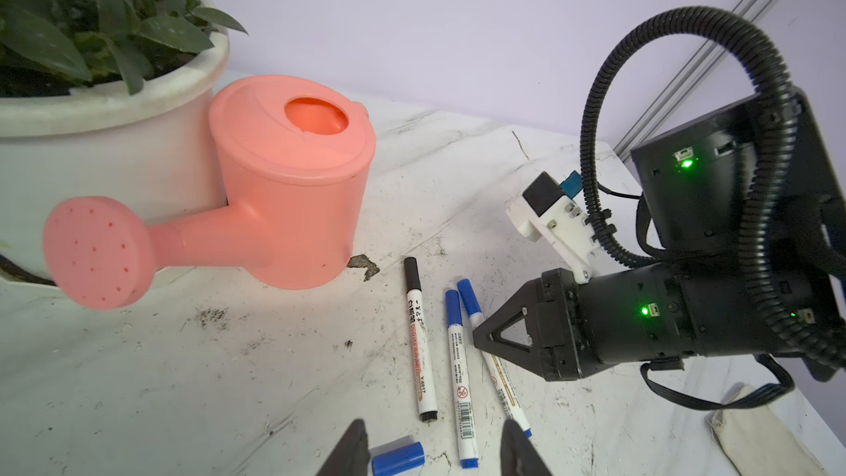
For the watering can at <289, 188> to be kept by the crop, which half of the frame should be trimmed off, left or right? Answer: Right.
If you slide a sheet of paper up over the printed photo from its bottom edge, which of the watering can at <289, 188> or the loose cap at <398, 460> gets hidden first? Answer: The loose cap.
